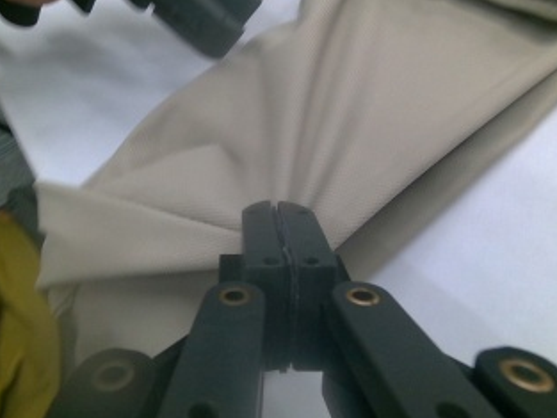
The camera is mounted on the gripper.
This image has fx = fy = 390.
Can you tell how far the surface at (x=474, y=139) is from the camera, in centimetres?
17.2 cm
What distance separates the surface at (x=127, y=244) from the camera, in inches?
5.5 in
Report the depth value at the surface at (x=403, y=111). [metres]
0.178 m
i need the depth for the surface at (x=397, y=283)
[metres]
0.134 m
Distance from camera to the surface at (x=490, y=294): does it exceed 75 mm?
Yes
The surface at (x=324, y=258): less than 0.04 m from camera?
No
